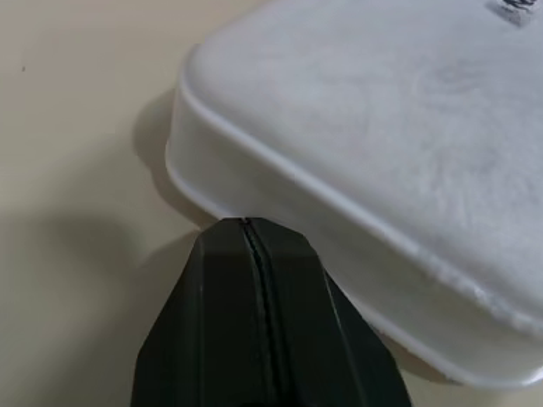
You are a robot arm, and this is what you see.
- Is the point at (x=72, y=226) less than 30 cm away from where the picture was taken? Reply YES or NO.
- YES
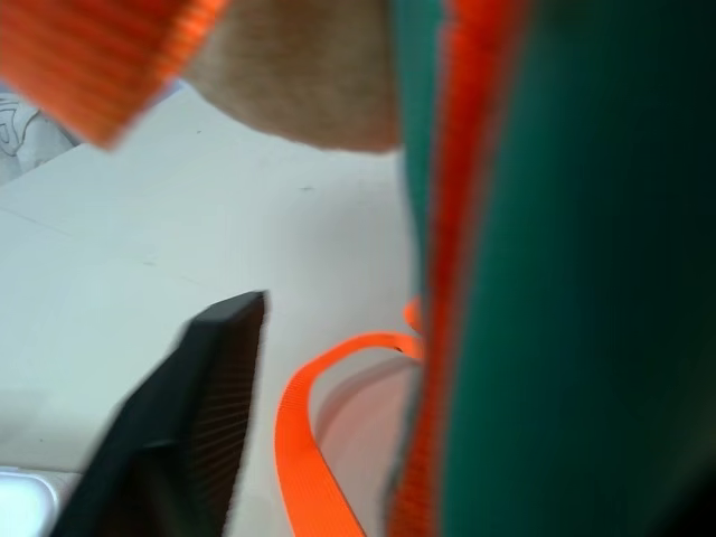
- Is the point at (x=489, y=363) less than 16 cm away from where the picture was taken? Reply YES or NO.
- YES
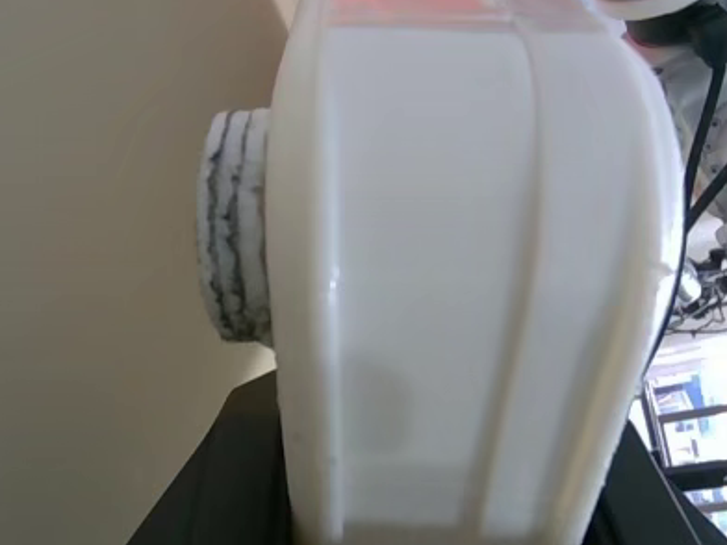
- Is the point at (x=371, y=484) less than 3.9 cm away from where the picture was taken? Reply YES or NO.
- NO
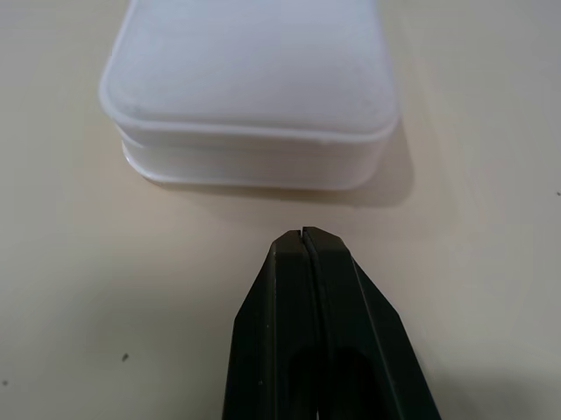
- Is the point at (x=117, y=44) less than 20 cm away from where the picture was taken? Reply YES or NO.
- YES
